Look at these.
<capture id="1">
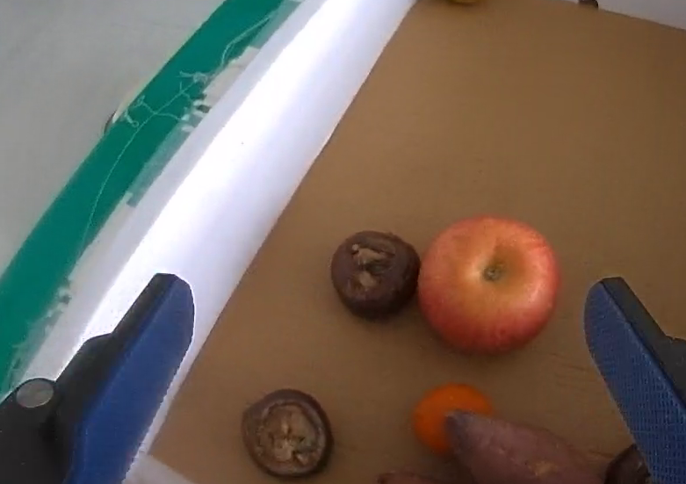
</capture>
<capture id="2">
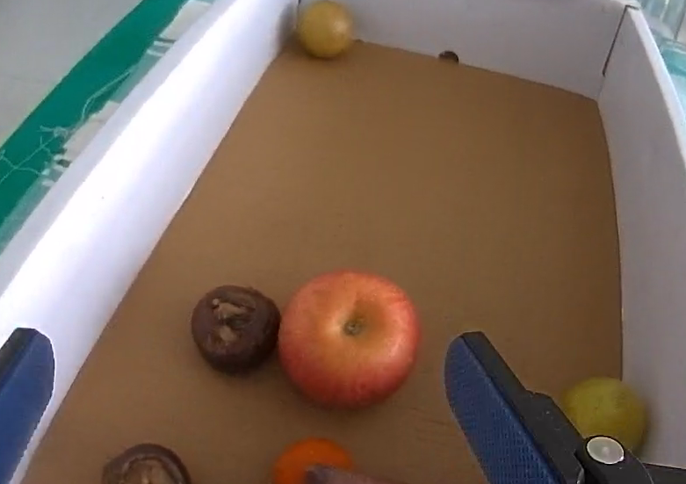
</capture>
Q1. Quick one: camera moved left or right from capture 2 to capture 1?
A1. Left.

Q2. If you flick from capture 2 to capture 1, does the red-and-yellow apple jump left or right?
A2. Right.

